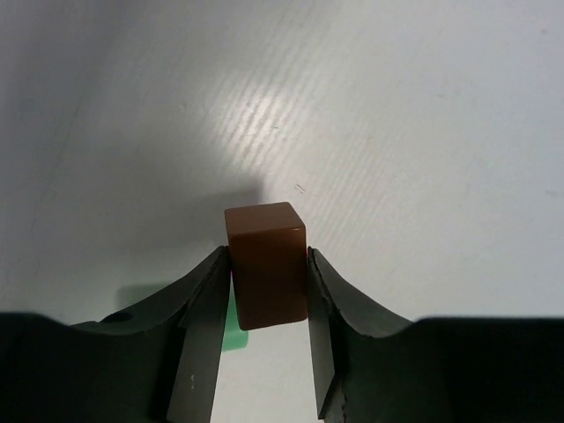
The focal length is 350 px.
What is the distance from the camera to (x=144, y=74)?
0.147 metres

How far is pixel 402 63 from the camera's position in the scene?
180 millimetres

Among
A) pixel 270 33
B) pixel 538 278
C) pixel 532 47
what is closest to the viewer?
pixel 270 33

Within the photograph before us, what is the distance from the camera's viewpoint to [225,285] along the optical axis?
0.414ft

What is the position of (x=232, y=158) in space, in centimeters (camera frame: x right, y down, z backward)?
(-2.5, -2.9, -17.0)

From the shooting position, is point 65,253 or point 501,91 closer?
point 65,253

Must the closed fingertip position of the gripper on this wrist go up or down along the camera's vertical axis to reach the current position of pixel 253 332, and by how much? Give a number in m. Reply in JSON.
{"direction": "down", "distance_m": 0.054}

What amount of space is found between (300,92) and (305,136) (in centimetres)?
2.2

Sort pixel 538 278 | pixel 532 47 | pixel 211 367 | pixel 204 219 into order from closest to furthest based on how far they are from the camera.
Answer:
pixel 211 367
pixel 204 219
pixel 532 47
pixel 538 278

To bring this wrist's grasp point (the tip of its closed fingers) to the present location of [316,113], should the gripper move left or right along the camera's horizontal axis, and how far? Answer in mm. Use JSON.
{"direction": "right", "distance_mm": 24}

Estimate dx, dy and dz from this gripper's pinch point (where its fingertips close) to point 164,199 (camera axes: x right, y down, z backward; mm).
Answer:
(-51, -25, -18)

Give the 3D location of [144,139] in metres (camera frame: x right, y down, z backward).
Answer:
(-0.062, -0.035, -0.156)

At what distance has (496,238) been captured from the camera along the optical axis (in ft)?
0.810

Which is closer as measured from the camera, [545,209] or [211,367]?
[211,367]

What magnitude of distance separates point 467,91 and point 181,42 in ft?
0.520

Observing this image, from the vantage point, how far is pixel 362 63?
17.4 centimetres

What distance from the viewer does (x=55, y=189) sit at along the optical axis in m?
0.152

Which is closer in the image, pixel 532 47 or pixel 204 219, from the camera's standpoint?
pixel 204 219

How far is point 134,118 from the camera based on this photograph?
15.1 centimetres

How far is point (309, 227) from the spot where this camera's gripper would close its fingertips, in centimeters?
5.3

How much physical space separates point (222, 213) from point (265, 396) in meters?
0.135

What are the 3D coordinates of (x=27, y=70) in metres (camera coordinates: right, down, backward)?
(-0.100, -0.058, -0.134)

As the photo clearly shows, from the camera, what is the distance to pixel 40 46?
13.3cm

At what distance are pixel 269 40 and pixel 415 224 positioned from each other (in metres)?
0.140

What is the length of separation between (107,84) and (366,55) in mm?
122

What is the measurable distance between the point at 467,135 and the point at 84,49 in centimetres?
20.6

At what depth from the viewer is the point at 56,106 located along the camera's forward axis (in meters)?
0.141
